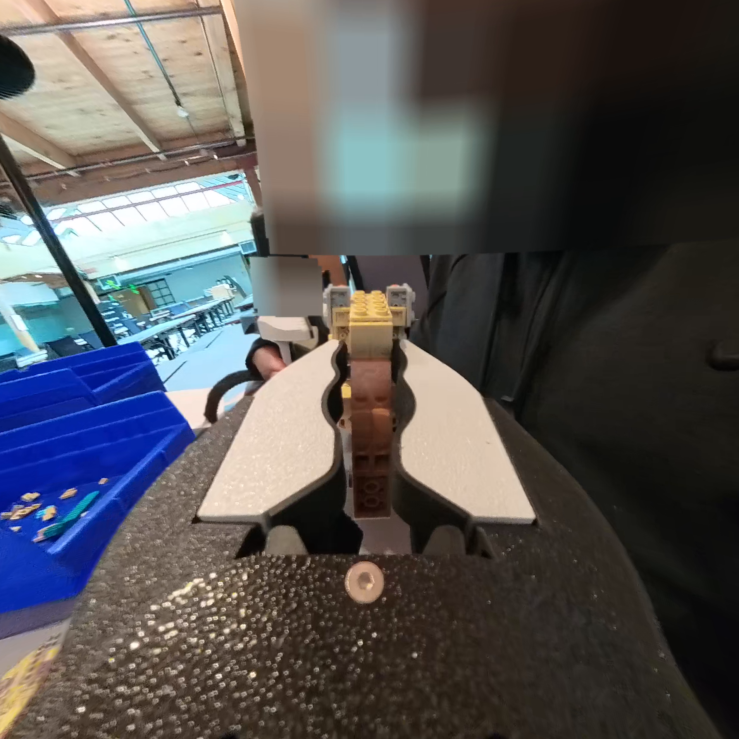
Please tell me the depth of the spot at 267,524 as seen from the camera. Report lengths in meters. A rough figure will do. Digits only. 0.06
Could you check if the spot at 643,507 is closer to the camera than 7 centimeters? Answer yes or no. no
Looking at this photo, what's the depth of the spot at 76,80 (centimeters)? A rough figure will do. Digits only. 319
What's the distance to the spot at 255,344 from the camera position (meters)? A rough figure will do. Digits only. 0.23
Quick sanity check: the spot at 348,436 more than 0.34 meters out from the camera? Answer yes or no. no
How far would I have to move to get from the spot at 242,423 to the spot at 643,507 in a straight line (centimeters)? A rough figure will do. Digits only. 19
